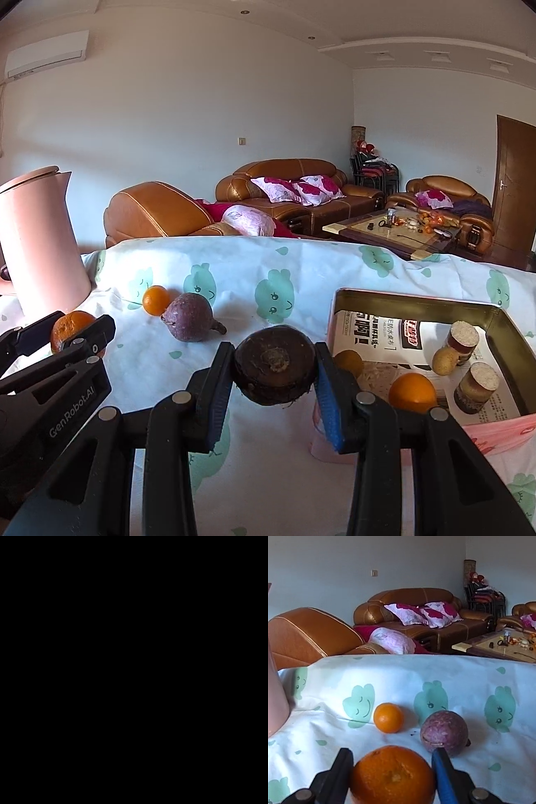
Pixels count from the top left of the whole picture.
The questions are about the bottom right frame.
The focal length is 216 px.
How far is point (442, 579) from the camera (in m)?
3.386
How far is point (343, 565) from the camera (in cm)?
213.8
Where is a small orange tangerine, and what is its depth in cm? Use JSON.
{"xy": [388, 717], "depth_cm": 24.7}
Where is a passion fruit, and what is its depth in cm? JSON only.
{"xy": [443, 732], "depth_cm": 20.6}
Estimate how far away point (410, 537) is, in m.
2.605
